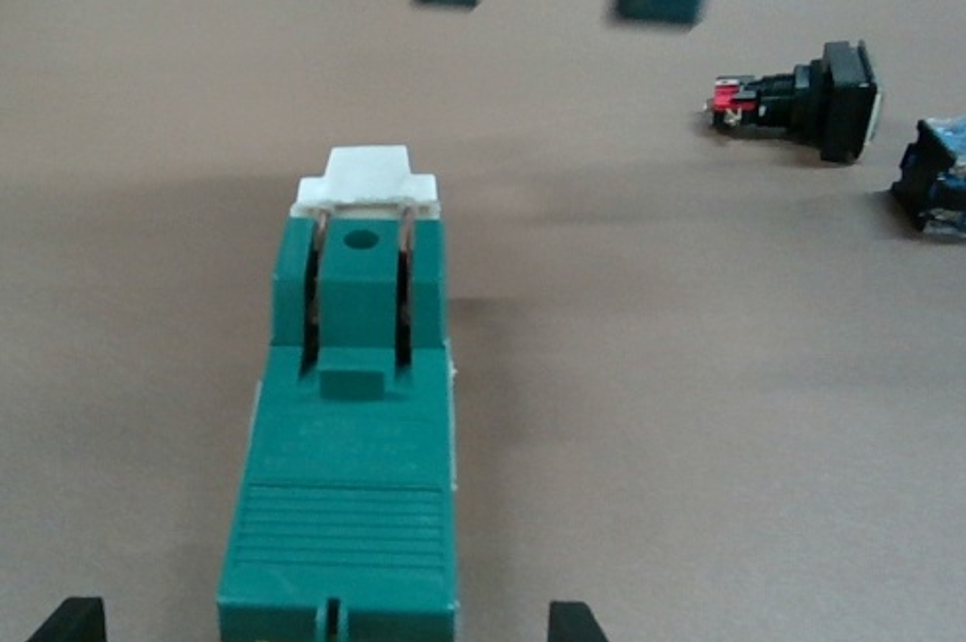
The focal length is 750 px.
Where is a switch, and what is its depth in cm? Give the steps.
Location: (351, 470)
Endpoints: (254, 415), (453, 415)
Size in the image = 453 - 254 = 199 px
Real size ~ 4.3 cm
Distance from the camera = focal length * real size / size in the image = 750 * 4.3 / 199 = 16.2 cm
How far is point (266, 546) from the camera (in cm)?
14.0
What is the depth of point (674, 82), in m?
0.375
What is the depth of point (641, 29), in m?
0.430
